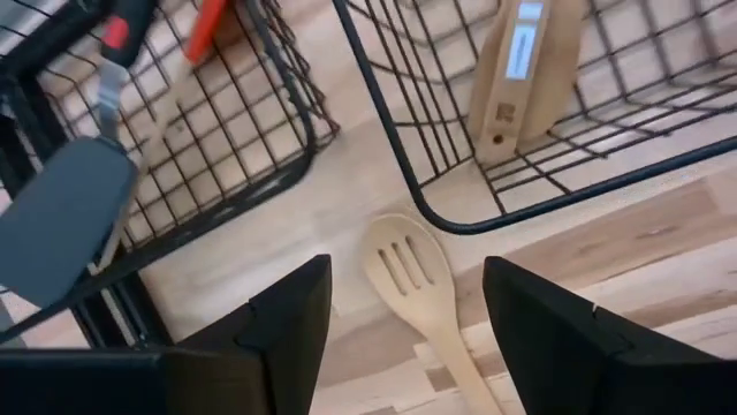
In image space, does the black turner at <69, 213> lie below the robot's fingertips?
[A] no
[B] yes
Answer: A
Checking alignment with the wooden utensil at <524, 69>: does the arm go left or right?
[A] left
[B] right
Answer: B
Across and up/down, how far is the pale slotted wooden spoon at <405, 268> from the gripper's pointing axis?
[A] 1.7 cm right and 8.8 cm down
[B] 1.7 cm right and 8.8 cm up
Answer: A
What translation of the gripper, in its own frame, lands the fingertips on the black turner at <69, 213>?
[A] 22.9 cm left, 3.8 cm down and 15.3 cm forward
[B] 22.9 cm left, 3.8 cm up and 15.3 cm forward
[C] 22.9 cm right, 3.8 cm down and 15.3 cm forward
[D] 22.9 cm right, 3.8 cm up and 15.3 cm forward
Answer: A
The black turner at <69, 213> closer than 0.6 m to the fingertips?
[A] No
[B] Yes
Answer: B
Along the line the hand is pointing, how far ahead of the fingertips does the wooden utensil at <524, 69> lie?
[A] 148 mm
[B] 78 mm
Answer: A
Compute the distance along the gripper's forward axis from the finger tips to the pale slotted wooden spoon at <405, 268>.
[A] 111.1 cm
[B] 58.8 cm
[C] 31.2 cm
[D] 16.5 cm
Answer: D
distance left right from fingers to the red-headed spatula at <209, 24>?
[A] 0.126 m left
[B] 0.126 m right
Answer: A
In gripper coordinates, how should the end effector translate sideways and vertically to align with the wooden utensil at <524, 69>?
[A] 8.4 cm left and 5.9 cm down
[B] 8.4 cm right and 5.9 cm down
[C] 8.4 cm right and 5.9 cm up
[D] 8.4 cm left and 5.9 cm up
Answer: C
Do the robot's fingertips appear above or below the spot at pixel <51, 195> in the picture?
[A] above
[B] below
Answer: B
